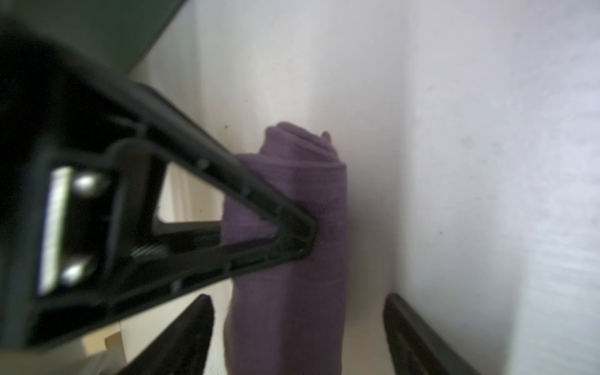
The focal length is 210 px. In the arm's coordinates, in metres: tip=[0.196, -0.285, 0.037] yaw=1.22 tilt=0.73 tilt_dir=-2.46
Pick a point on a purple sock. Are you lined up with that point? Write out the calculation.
Purple sock: at (292, 292)
Where the gripper would land if it went straight down: (297, 307)
Gap right in the picture ≈ 0.004 m
Gap up in the picture ≈ 0.014 m
Picture right, in the arm's axes = (cos(yaw), sin(yaw)) = (cos(1.22), sin(1.22)) = (0.344, 0.939)
Picture up, in the arm's axes = (-sin(yaw), cos(yaw)) = (-0.939, 0.344)
Move = gap right × picture right + gap up × picture up = 0.004 × (0.344, 0.939) + 0.014 × (-0.939, 0.344) = (-0.012, 0.009) m
New position = tip + move = (0.196, -0.285) + (-0.012, 0.009) = (0.184, -0.276) m
Distance to move = √((-0.012)² + 0.009²) = 0.015 m
Lined up (within 0.02 m)? 0.015 < 0.02, so yes
